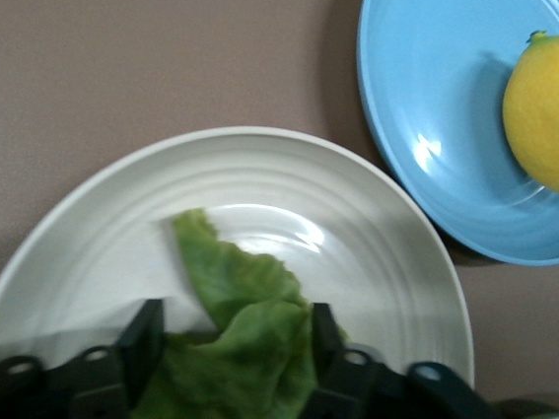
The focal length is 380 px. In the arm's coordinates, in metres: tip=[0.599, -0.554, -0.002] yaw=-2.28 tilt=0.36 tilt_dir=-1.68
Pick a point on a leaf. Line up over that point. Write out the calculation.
Leaf: pixel (240, 286)
Spot straight below the gripper: (238, 331)
Error right in the picture ≈ -0.003 m
Error up in the picture ≈ 0.022 m
Picture right, in the arm's axes = (cos(yaw), sin(yaw)) = (cos(-2.28), sin(-2.28)) = (-0.651, -0.759)
Picture up, in the arm's axes = (-sin(yaw), cos(yaw)) = (0.759, -0.651)
Move = error right * picture right + error up * picture up = -0.003 * (-0.651, -0.759) + 0.022 * (0.759, -0.651) = (0.019, -0.012) m
Target = tip + move = (0.599, -0.554) + (0.019, -0.012) = (0.618, -0.566) m
Distance to move = sqrt(0.019^2 + (-0.012)^2) = 0.022 m
Lined up before moving (within 0.02 m)? 0.022 >= 0.02, so no
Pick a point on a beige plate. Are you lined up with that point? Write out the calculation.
Beige plate: pixel (359, 203)
Spot straight below the gripper: (238, 331)
Error right in the picture ≈ 0.050 m
Error up in the picture ≈ 0.054 m
Picture right, in the arm's axes = (cos(yaw), sin(yaw)) = (cos(-2.28), sin(-2.28)) = (-0.651, -0.759)
Picture up, in the arm's axes = (-sin(yaw), cos(yaw)) = (0.759, -0.651)
Move = error right * picture right + error up * picture up = 0.050 * (-0.651, -0.759) + 0.054 * (0.759, -0.651) = (0.008, -0.073) m
Target = tip + move = (0.599, -0.554) + (0.008, -0.073) = (0.607, -0.627) m
Distance to move = sqrt(0.008^2 + (-0.073)^2) = 0.073 m
Lined up (within 0.02 m)? 0.073 >= 0.02, so no
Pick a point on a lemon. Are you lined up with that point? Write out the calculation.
Lemon: pixel (544, 113)
Spot straight below the gripper: (238, 331)
Error right in the picture ≈ 0.143 m
Error up in the picture ≈ 0.095 m
Picture right, in the arm's axes = (cos(yaw), sin(yaw)) = (cos(-2.28), sin(-2.28)) = (-0.651, -0.759)
Picture up, in the arm's axes = (-sin(yaw), cos(yaw)) = (0.759, -0.651)
Move = error right * picture right + error up * picture up = 0.143 * (-0.651, -0.759) + 0.095 * (0.759, -0.651) = (-0.021, -0.170) m
Target = tip + move = (0.599, -0.554) + (-0.021, -0.170) = (0.578, -0.724) m
Distance to move = sqrt((-0.021)^2 + (-0.170)^2) = 0.171 m
Lined up (within 0.02 m)? 0.171 >= 0.02, so no
